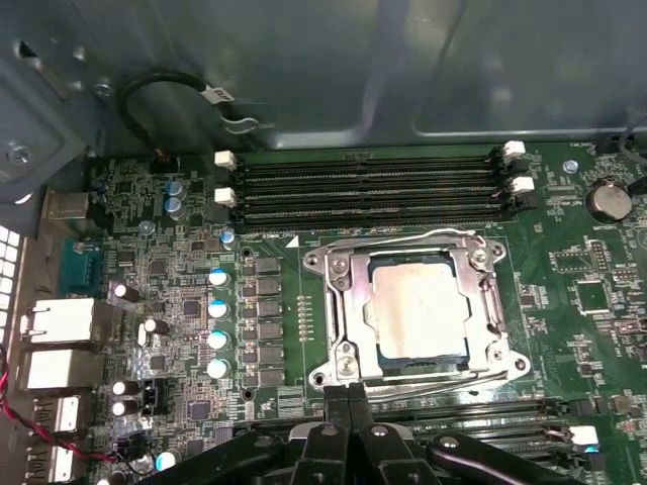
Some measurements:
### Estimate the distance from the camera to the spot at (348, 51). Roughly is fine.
The spot at (348, 51) is at a depth of 16 centimeters.

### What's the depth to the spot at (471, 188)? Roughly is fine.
From the lens, the spot at (471, 188) is about 21 centimeters away.

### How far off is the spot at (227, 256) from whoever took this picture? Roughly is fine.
By my estimate, the spot at (227, 256) is 20 centimeters from the camera.

